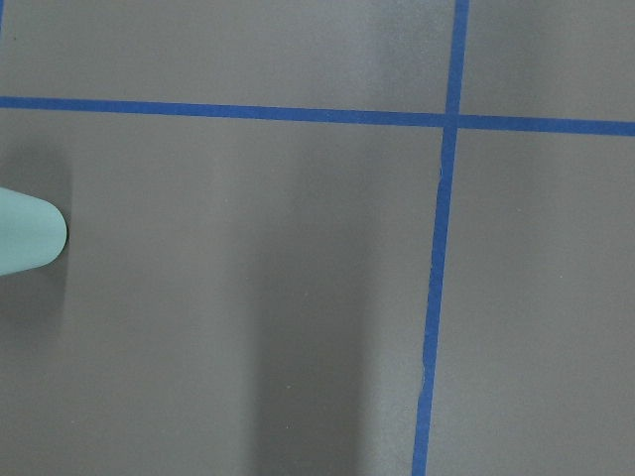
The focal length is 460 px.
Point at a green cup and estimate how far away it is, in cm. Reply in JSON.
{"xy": [32, 223], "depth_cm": 34.4}
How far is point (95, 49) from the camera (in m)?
0.389
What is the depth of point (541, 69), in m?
0.332
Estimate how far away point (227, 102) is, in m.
0.370
